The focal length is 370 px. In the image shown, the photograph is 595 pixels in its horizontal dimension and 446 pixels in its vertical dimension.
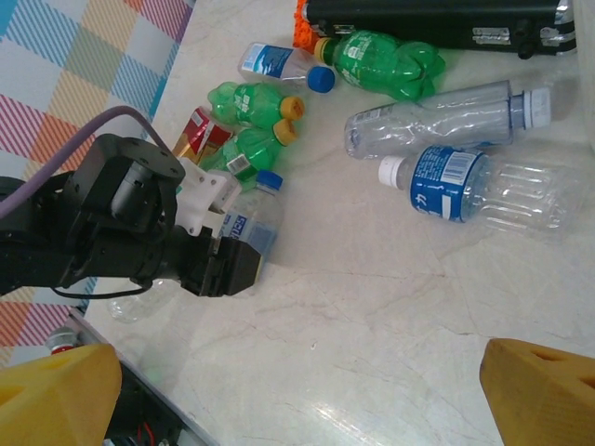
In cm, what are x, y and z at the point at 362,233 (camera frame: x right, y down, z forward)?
(7.6, 1.0, 40.2)

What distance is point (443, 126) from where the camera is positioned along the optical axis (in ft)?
1.08

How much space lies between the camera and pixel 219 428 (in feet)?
1.49

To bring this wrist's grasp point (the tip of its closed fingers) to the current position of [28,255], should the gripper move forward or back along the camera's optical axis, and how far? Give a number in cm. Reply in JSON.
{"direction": "forward", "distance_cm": 15.9}

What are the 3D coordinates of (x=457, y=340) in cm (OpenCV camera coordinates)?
(14.6, 10.3, 32.2)

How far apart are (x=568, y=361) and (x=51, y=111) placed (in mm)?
794

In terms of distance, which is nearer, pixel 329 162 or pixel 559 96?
pixel 559 96

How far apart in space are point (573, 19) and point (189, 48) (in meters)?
0.64

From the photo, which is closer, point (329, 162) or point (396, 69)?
point (396, 69)

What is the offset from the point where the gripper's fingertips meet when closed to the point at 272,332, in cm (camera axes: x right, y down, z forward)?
(-2.6, 9.5, 34.8)

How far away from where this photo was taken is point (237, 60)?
618mm

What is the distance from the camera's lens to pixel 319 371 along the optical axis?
0.39 meters

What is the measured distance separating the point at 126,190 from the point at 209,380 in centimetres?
31.5

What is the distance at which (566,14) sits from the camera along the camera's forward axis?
0.912ft

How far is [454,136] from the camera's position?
32.5 cm

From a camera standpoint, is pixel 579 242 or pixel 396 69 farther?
pixel 396 69

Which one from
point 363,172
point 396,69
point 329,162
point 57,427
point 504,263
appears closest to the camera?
point 57,427

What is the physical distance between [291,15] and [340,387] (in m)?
0.53

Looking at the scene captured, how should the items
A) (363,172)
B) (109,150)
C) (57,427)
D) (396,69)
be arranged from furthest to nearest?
1. (363,172)
2. (396,69)
3. (109,150)
4. (57,427)

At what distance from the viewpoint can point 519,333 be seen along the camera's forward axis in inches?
11.68

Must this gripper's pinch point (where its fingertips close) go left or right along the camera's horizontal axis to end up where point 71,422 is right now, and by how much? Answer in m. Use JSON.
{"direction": "left", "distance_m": 0.047}

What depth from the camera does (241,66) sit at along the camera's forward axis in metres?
0.52

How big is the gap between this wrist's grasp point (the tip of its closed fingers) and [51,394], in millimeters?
53

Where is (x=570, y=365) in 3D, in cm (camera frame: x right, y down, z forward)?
(5.6, 2.9, 7.4)

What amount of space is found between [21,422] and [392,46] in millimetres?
405

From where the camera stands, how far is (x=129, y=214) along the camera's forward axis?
0.28 m

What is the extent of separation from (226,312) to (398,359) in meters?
0.24
